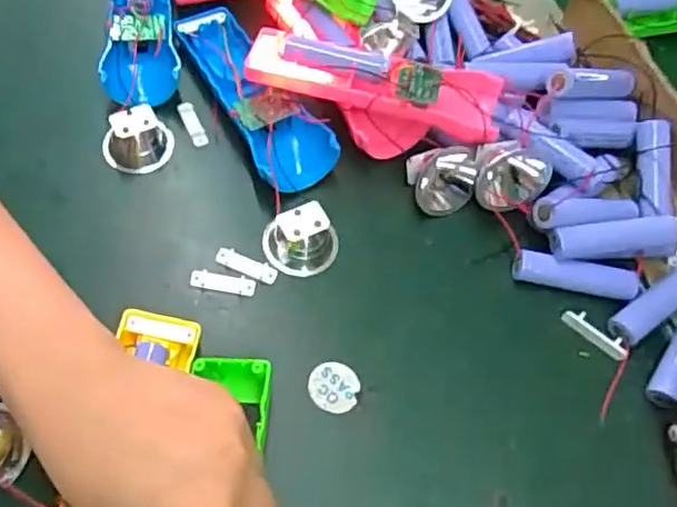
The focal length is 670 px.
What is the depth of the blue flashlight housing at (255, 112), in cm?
44.9
